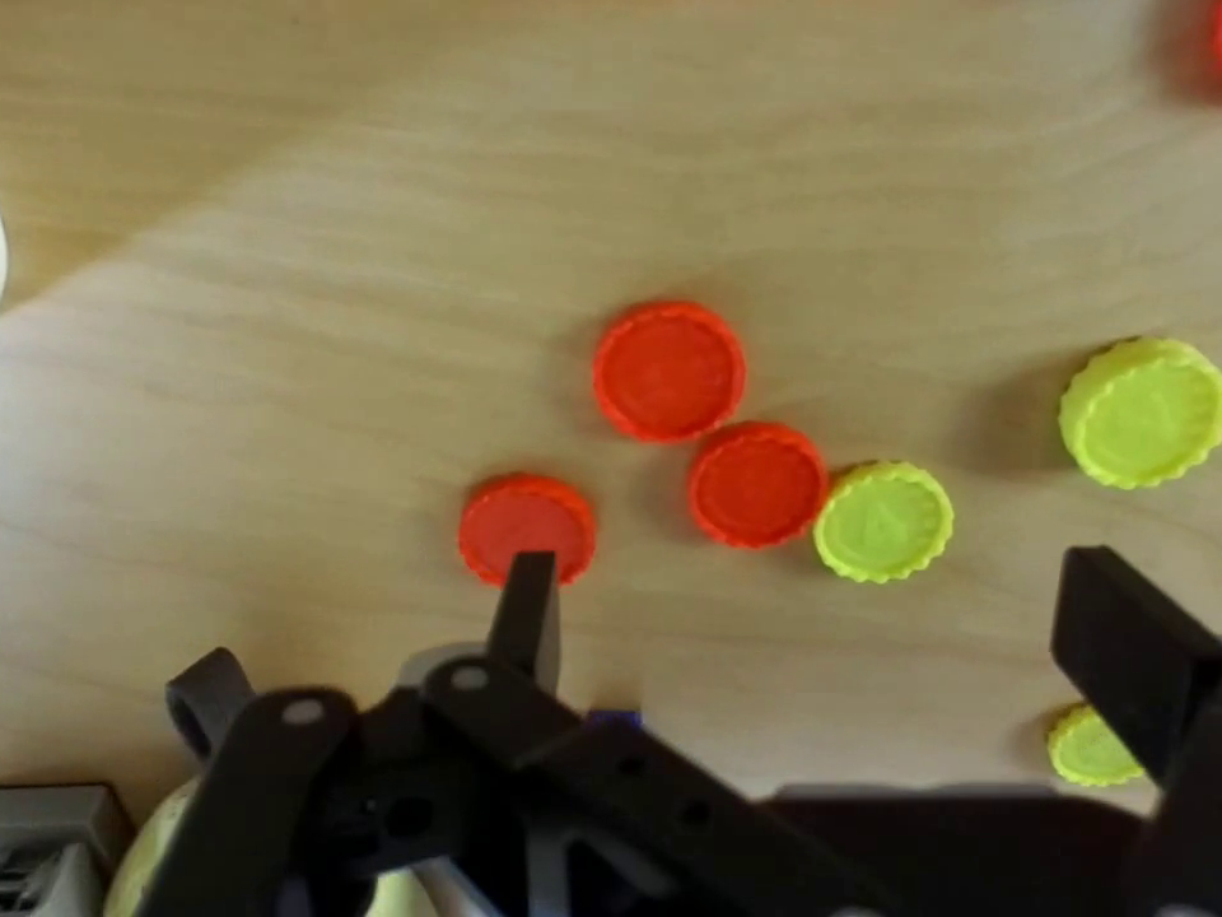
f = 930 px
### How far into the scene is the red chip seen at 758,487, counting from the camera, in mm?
211 millimetres.

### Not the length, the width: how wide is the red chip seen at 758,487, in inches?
1.2 inches.

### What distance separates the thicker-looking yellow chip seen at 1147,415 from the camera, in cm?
19.7 centimetres.

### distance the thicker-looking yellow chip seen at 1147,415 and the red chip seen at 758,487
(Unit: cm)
8.3 centimetres.

